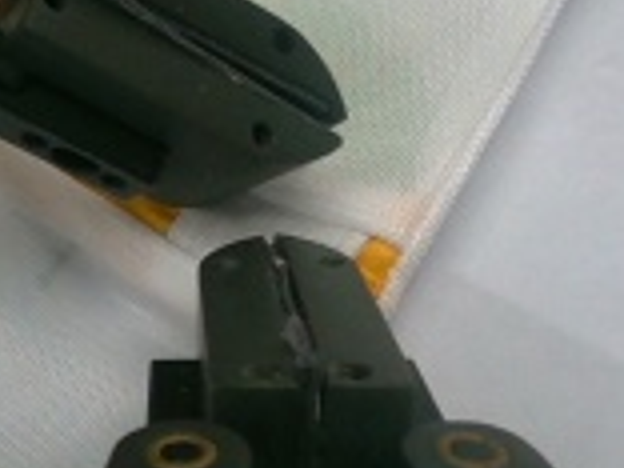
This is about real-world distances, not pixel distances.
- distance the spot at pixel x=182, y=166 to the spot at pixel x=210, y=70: 1.3 centimetres
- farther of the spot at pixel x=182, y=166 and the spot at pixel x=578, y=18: the spot at pixel x=578, y=18
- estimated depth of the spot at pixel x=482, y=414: 10.1 centimetres
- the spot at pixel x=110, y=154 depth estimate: 9.5 centimetres
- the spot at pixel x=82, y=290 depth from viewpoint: 11.4 centimetres
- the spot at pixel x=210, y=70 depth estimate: 9.4 centimetres
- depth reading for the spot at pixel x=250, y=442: 6.8 centimetres
